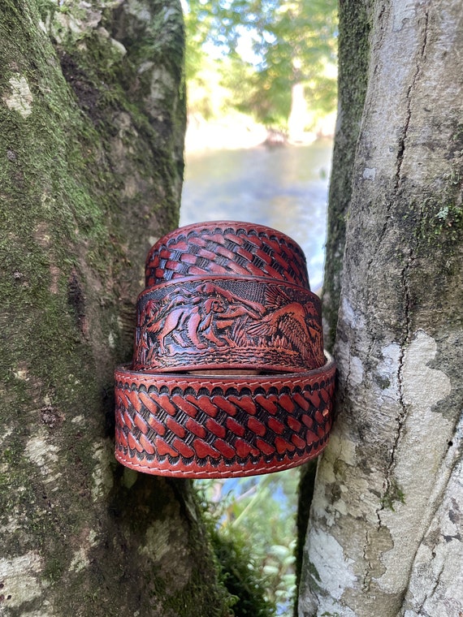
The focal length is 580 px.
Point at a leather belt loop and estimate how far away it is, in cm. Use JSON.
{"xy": [224, 340], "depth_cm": 21.6}
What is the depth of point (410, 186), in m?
0.19
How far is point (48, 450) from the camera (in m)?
0.21
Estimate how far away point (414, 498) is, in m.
0.21
